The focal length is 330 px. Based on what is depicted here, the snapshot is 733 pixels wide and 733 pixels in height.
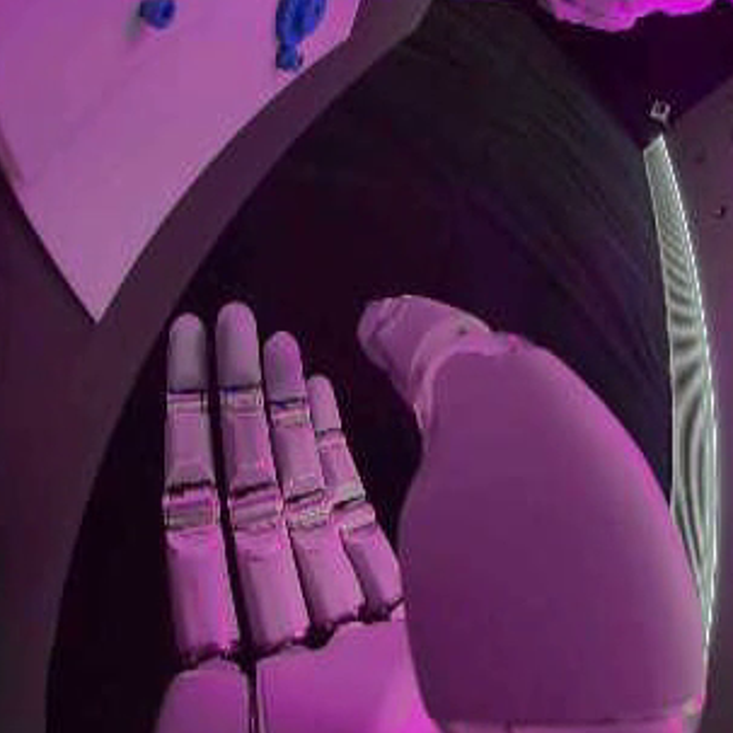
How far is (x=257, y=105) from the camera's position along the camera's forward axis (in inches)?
10.93

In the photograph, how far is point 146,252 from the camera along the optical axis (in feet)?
0.770

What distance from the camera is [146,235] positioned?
0.731ft

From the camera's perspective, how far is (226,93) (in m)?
0.223
